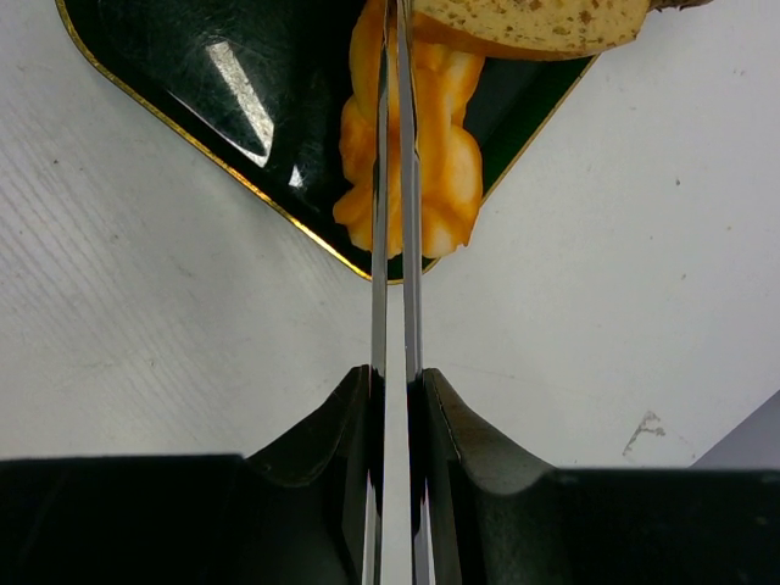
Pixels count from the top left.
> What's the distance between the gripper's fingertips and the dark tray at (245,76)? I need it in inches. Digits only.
5.3
